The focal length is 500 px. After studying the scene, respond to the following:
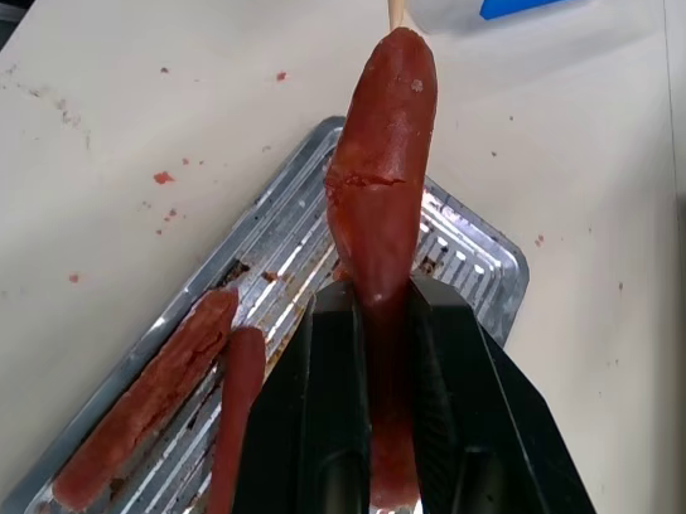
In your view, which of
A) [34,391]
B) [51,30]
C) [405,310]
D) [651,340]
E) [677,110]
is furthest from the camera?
[677,110]

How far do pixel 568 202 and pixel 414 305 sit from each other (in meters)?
0.255

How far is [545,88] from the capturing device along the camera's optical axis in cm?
33.2

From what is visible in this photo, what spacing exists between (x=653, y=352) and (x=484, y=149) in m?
0.152

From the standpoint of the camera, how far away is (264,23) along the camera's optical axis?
0.273 metres

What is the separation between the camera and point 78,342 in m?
0.197

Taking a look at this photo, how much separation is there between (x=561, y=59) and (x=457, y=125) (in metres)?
0.121

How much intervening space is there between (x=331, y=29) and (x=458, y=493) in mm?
278

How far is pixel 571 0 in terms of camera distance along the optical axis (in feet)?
1.228

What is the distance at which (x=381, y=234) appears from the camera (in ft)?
0.287

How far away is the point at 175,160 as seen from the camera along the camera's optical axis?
233 mm

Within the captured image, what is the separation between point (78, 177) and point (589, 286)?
0.883ft

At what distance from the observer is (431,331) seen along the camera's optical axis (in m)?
0.072

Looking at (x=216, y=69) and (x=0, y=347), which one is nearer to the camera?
(x=0, y=347)

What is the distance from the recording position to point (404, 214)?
3.50 inches

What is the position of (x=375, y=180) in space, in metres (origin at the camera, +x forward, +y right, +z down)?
(0.087, 0.006, -0.013)

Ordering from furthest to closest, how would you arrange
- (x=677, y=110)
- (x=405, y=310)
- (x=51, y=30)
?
(x=677, y=110) → (x=51, y=30) → (x=405, y=310)

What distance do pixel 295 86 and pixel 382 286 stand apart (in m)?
0.205

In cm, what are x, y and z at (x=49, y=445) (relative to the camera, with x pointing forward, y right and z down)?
(18.3, -10.6, 6.8)

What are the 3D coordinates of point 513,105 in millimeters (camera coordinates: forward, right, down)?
(316, 110, -98)

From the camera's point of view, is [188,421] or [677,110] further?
[677,110]

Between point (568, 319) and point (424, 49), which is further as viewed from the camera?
point (568, 319)

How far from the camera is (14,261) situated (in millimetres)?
200
